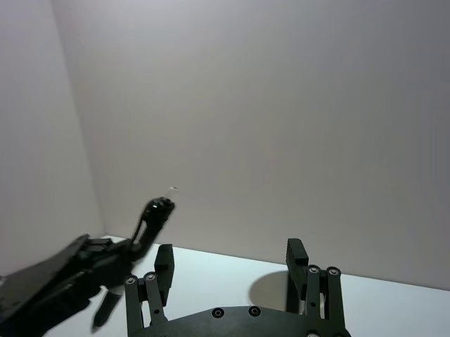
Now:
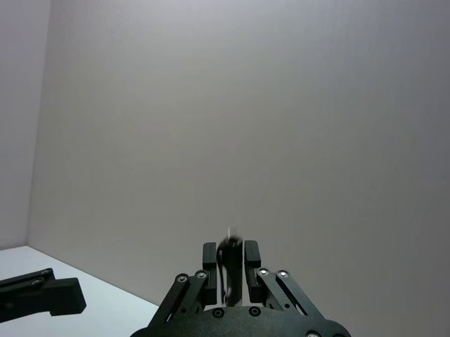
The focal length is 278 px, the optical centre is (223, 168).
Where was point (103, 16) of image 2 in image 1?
[99, 18]
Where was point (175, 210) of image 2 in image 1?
[212, 171]
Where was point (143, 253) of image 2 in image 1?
[197, 215]
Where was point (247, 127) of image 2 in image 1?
[253, 78]
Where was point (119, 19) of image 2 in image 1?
[114, 15]
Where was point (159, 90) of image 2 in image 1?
[167, 69]
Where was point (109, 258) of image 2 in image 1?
[171, 226]
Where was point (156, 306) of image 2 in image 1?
[220, 255]
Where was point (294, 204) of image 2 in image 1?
[314, 136]
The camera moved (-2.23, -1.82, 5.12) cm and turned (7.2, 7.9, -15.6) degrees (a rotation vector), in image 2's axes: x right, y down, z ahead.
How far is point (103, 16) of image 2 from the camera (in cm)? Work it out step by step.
Match in image 1: (99, 18)
Lens distortion: small
Without the rotation = (99, 18) rotated by (-7.2, -7.9, 15.6) degrees = (102, 21)
Parallax in y = 21 − 16 = 5 px, too small to triangulate
Depth ≈ 64.3 cm
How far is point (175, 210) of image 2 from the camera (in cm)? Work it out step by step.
Match in image 1: (212, 171)
Lens distortion: small
Without the rotation = (212, 171) rotated by (-7.2, -7.9, 15.6) degrees = (168, 198)
Parallax in y = 198 − 210 = -12 px
Pixels from centre = 198 − 168 = 30 px
Depth = (focal length × move down − pixels from centre × move ahead) / parallax = (278 × (-1.82) − 30 × 5.12) / (-12) = (-505.96 − 153.6) / (-12) = -659.56 / (-12) = 55.0 cm
